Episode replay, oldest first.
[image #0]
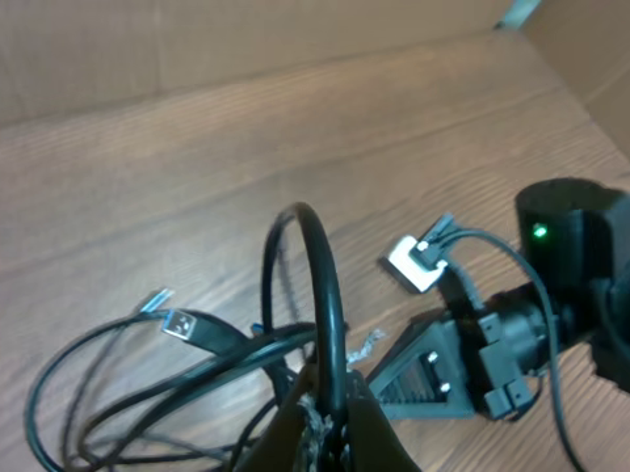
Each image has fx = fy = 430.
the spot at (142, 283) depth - 446 mm
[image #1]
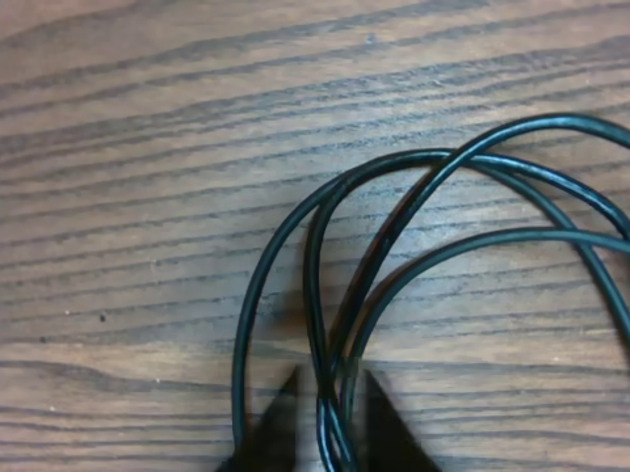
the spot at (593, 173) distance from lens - 137 mm
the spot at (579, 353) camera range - 135 mm
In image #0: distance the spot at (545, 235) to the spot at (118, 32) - 449 mm
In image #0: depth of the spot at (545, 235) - 272 mm
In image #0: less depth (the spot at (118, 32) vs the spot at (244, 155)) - the spot at (118, 32)
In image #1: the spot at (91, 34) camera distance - 147 mm
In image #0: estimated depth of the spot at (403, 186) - 593 mm
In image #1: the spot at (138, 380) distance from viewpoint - 140 mm
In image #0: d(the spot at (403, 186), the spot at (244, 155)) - 220 mm
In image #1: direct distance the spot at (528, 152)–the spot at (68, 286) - 158 mm
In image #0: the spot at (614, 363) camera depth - 258 mm
